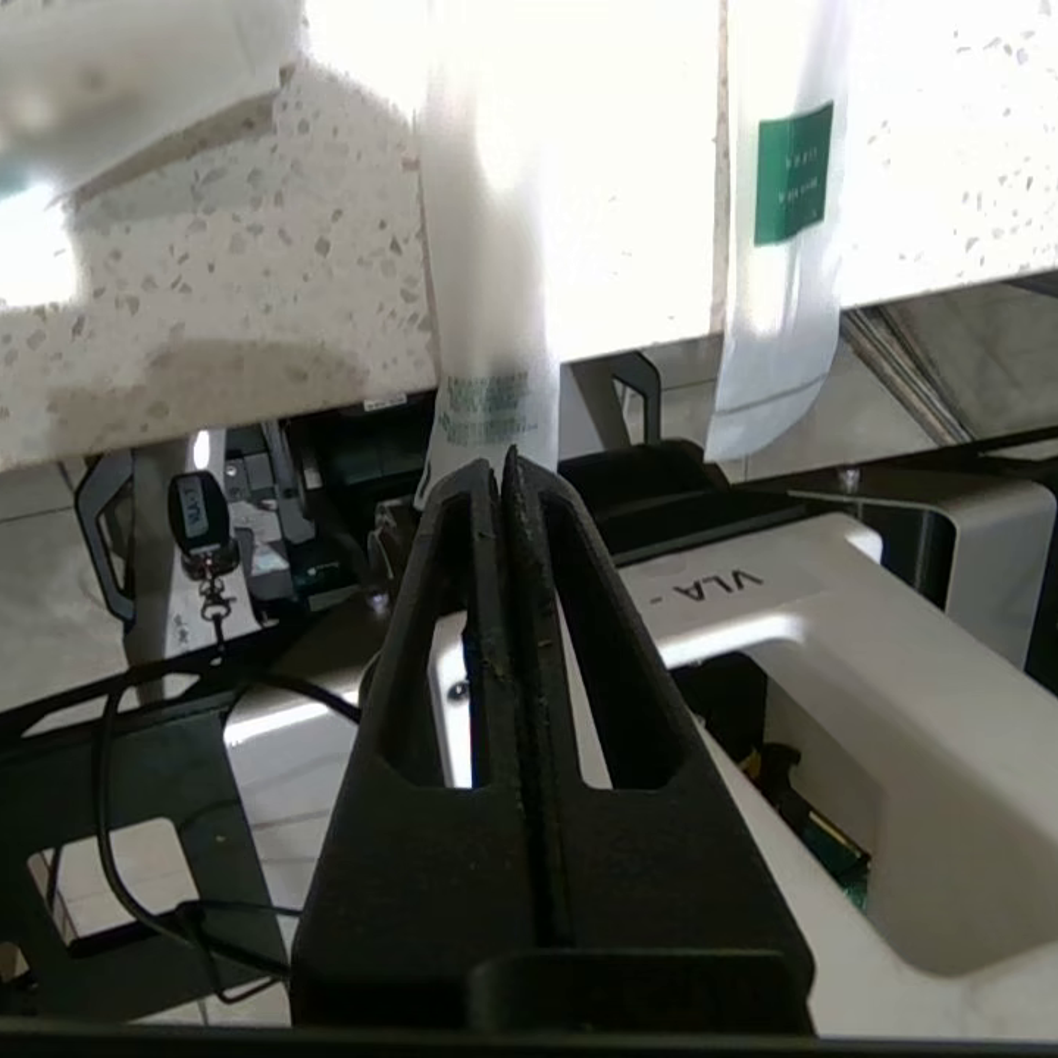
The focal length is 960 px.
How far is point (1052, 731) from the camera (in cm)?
29.1
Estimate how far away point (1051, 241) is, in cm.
26.9
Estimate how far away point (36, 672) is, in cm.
130.0
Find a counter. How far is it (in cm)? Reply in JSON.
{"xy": [246, 309], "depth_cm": 21.7}
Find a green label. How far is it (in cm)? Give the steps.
Pixel: (779, 219)
Edges: (791, 238), (795, 115)
Size in pixels = √((795 − 791)² + (238 − 115)²) = 123 px
Physical size ≈ 2.8 cm
Depth = focal length × physical size ÷ size in pixels = 960 × 2.8 ÷ 123 = 21.9 cm
